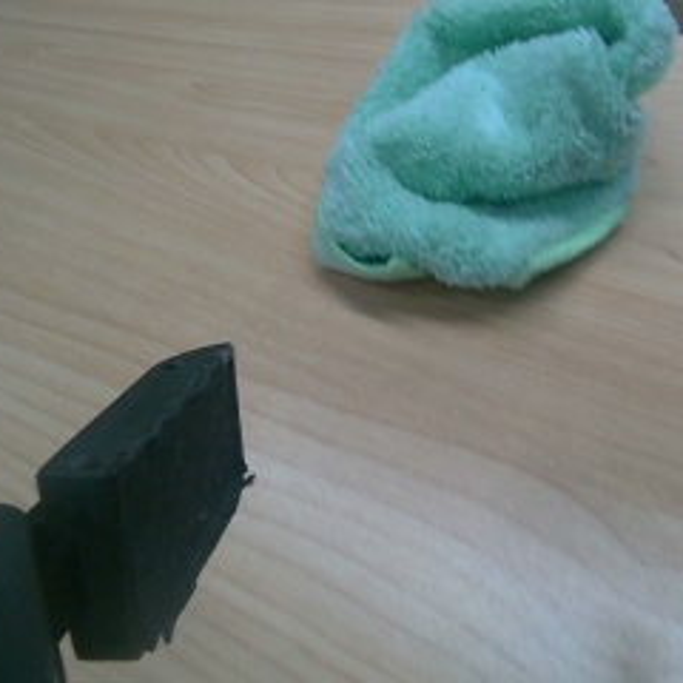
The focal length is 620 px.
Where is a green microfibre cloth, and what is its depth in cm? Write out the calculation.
Pixel: (479, 177)
Edge pixels: (337, 143), (641, 143)
Apparent size = 641 - 337 = 304 px
Actual size ≈ 10.2 cm
Distance = focal length × actual size / apparent size = 620 × 10.2 / 304 = 20.8 cm
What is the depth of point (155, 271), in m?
0.244
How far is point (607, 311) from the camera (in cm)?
20.1
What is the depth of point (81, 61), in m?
0.390
